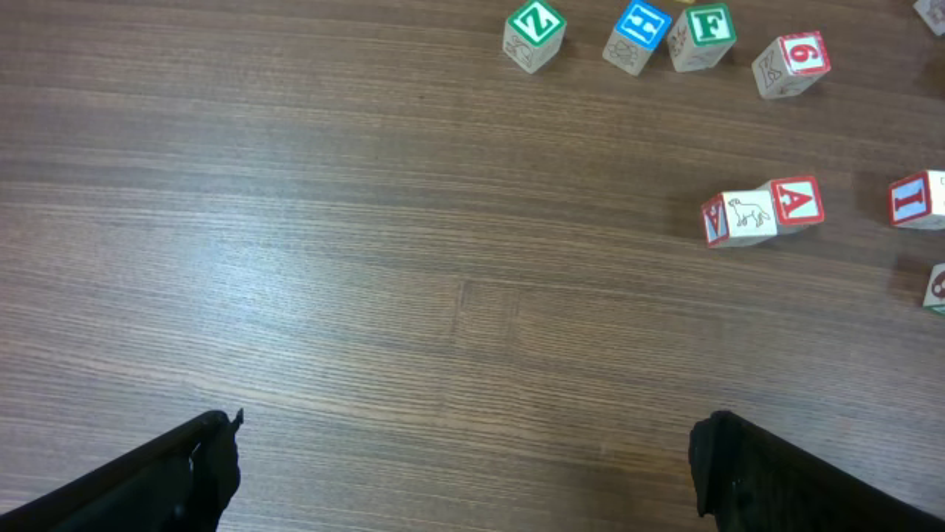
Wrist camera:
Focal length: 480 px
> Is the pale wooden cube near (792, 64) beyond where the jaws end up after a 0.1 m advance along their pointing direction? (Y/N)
Y.
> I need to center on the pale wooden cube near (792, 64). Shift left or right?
Right.
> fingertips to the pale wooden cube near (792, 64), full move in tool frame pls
0.207 m right, 0.055 m up, 0.266 m forward.
